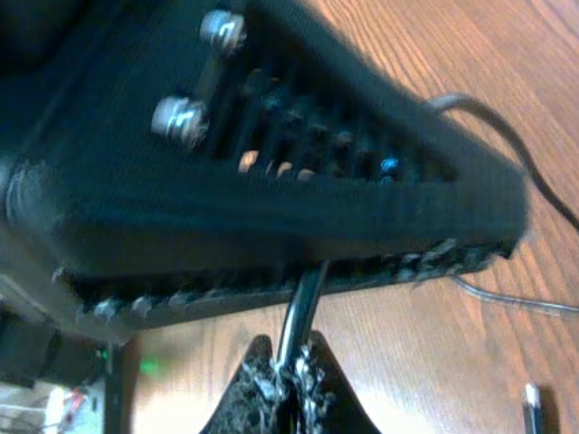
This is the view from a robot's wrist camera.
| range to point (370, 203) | 7.0 centimetres |
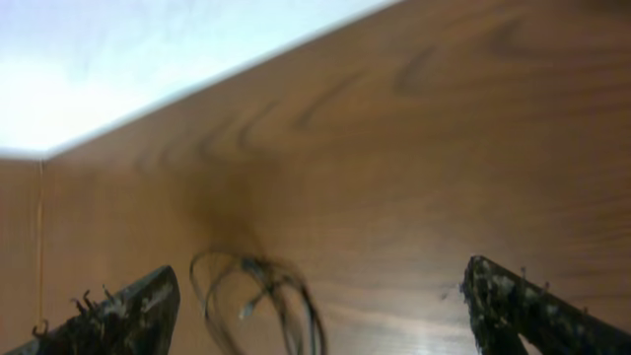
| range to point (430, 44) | 32.7 centimetres |
